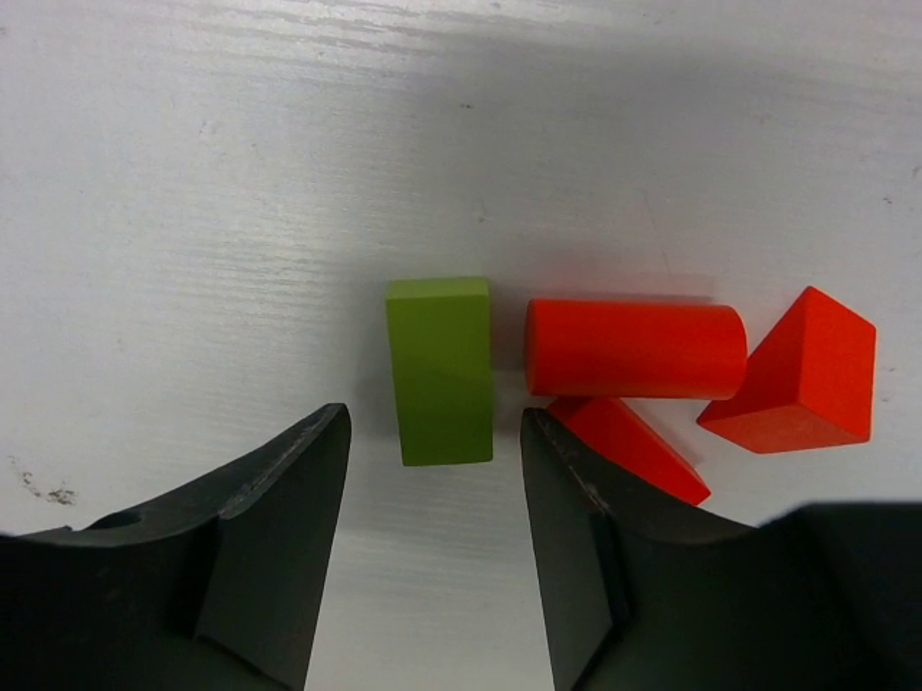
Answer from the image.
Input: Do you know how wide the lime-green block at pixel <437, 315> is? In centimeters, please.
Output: 2.4 centimeters wide.
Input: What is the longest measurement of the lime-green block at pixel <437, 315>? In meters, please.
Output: It's about 0.049 meters long.
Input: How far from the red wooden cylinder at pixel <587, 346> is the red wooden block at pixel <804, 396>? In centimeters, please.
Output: My estimate is 5.5 centimeters.
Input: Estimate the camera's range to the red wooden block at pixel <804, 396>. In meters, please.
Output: I'd say 0.135 meters.
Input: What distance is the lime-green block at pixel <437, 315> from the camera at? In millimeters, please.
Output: I'd estimate 135 millimeters.
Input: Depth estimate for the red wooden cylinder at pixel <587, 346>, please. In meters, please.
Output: Estimated at 0.132 meters.
